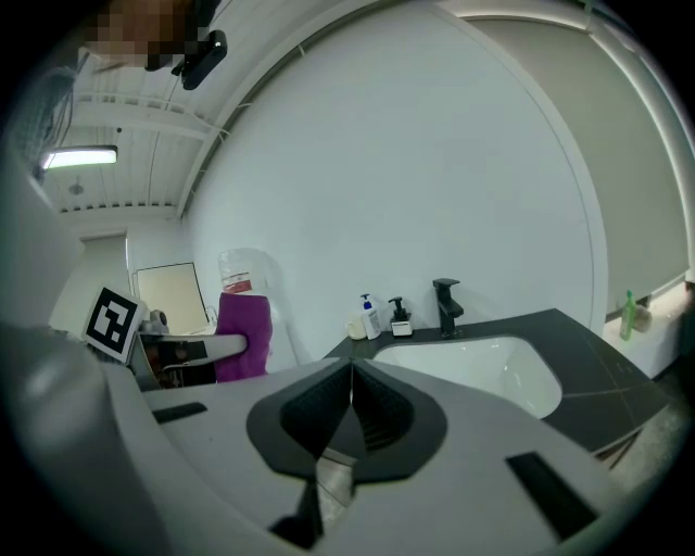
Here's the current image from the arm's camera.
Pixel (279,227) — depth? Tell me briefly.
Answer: Depth: 88.0 cm.
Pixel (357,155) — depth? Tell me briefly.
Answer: Depth: 59.9 cm.
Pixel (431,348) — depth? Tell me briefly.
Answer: Depth: 48.1 cm.
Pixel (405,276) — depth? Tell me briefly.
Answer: Depth: 59.5 cm.
